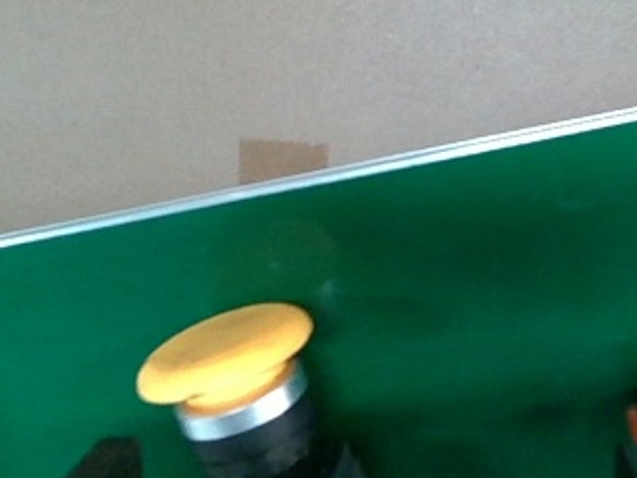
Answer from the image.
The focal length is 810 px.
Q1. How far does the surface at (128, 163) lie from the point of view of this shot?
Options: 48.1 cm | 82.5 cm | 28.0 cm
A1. 28.0 cm

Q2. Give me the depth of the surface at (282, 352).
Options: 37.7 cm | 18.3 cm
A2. 18.3 cm

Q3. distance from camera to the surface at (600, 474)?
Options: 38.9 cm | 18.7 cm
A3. 18.7 cm

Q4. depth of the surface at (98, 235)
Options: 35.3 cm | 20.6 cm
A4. 20.6 cm

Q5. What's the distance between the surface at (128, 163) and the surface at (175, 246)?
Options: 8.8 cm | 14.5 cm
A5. 8.8 cm

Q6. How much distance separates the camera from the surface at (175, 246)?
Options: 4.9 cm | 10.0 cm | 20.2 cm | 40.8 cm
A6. 20.2 cm

